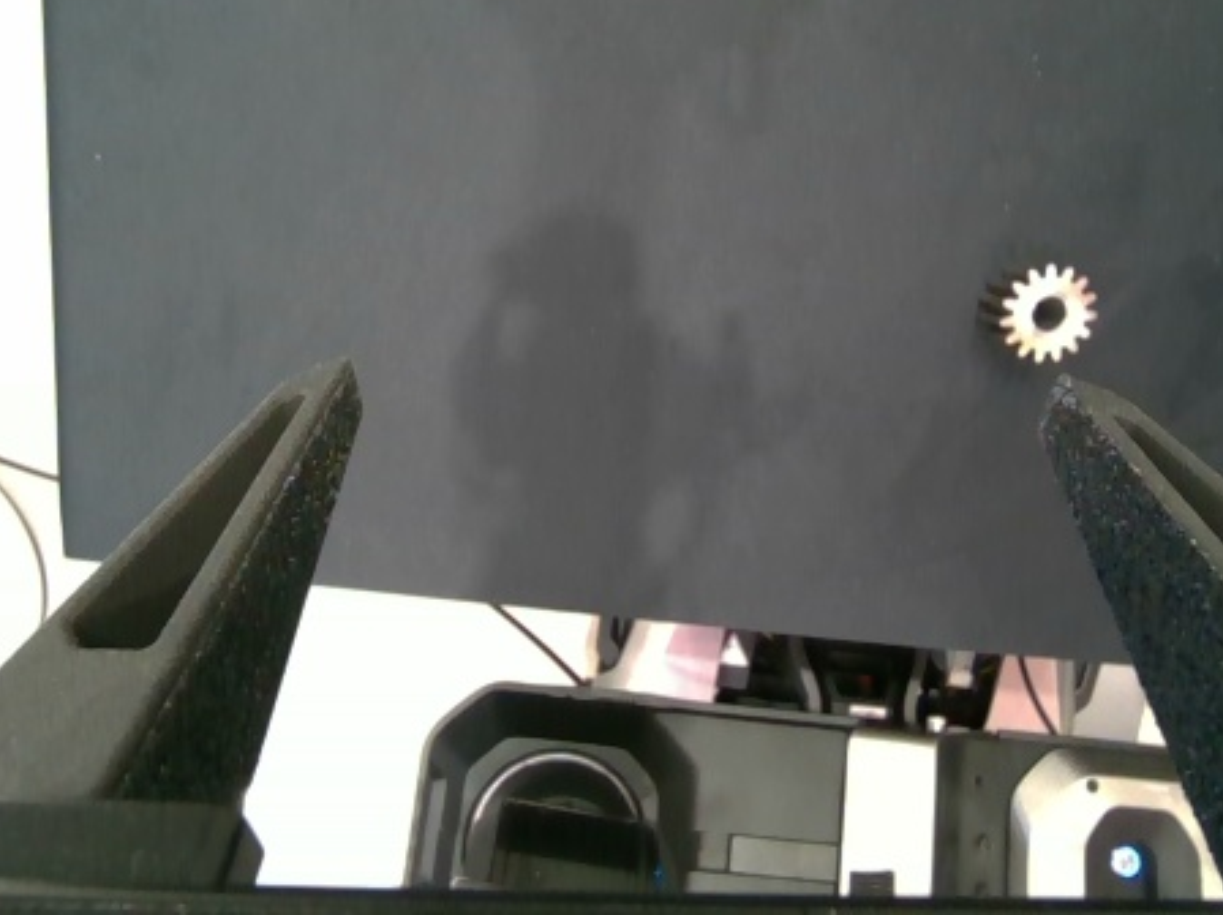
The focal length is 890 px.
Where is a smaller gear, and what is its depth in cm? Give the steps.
Pixel: (1039, 306)
Opposite edges: (1005, 343), (1080, 276)
Size in the image = √((1080 - 1005)² + (343 - 276)²) = 101 px
Physical size ≈ 4.2 cm
Depth = focal length · physical size / size in the image = 890 · 4.2 / 101 = 37.0 cm
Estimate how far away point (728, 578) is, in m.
0.432
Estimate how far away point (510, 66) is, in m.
0.371
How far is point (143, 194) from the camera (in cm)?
37.8
